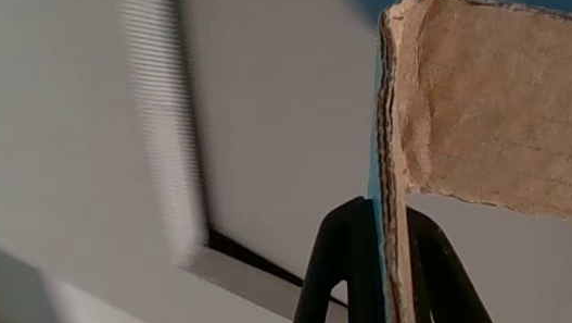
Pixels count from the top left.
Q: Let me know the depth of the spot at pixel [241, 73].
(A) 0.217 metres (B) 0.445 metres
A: (A)
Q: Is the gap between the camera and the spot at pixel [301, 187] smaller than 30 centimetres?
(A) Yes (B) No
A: (A)
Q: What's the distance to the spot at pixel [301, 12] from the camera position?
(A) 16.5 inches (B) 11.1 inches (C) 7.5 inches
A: (C)
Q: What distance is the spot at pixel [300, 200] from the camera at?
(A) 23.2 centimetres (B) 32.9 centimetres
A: (A)
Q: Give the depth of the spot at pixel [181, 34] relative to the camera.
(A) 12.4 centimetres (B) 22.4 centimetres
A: (B)
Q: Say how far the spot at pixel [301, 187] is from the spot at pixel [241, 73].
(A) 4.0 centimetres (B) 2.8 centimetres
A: (A)
